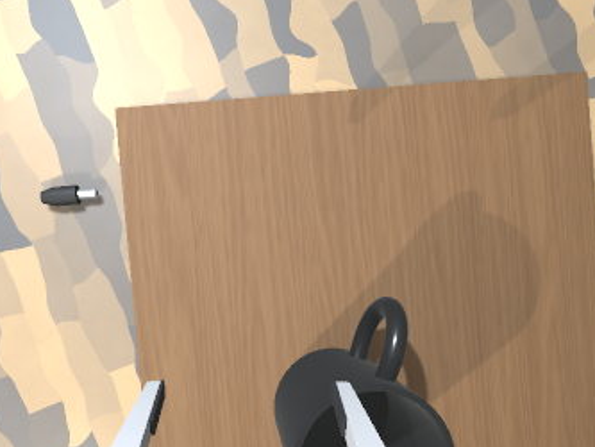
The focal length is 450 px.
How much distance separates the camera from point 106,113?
0.868ft

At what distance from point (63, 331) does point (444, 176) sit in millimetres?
246

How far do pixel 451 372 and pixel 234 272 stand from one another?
14.5 centimetres

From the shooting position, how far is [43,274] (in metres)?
0.25

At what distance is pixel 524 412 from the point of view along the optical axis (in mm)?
285

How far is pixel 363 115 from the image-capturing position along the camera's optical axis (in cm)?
28.5

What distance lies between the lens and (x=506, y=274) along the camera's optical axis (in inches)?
11.42

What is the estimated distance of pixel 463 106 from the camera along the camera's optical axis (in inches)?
11.60

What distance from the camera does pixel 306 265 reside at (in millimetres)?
272

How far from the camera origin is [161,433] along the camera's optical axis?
0.824 feet

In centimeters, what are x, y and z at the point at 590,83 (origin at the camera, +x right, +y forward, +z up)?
(17.6, 31.0, 8.3)

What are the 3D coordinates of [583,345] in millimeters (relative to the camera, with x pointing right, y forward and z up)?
(173, 294, -77)
